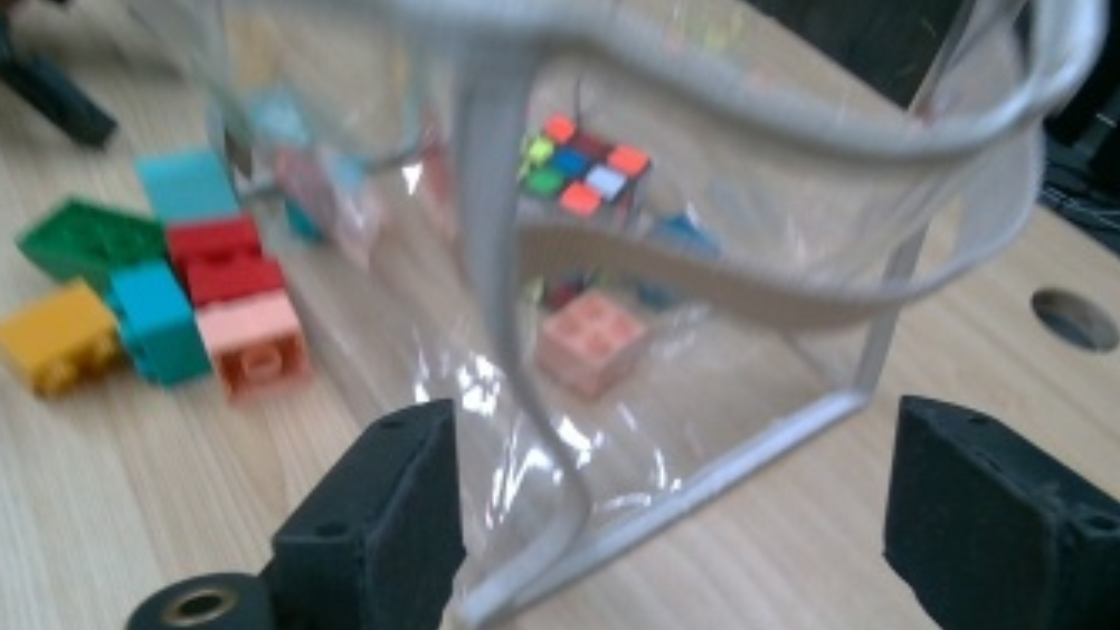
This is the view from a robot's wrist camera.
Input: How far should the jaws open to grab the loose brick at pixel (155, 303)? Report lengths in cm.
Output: Close to 2.5 cm.
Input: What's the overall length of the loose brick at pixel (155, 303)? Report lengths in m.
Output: 0.043 m or so.
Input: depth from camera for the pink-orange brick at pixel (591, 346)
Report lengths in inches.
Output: 11.4 in, roughly.
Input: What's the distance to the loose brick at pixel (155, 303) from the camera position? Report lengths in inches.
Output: It's about 10.0 in away.
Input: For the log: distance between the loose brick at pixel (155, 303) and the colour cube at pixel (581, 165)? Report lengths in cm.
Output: They're about 16.8 cm apart.
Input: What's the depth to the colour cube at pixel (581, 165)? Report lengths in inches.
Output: Roughly 12.0 in from the viewpoint.
